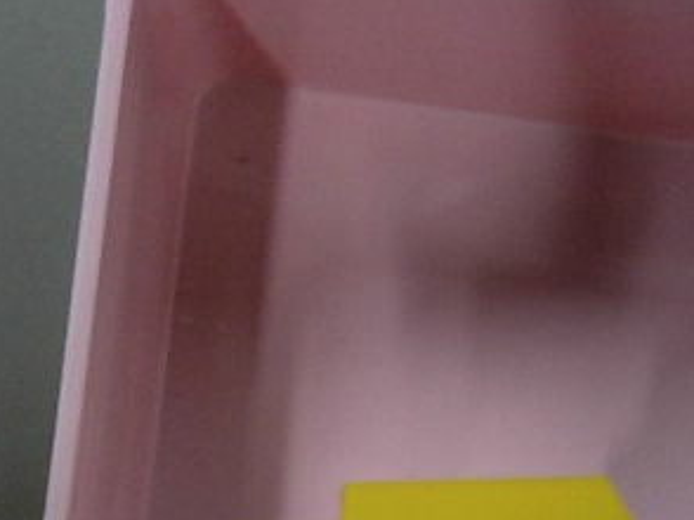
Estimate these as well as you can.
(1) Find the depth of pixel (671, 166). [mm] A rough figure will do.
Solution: I'd estimate 294 millimeters.
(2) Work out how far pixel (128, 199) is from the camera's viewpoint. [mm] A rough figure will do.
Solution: Roughly 197 millimeters from the viewpoint.
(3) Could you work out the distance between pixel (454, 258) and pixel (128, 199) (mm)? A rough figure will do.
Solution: About 112 millimeters.
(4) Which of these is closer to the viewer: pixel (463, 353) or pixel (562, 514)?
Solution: Pixel (562, 514), it seems.
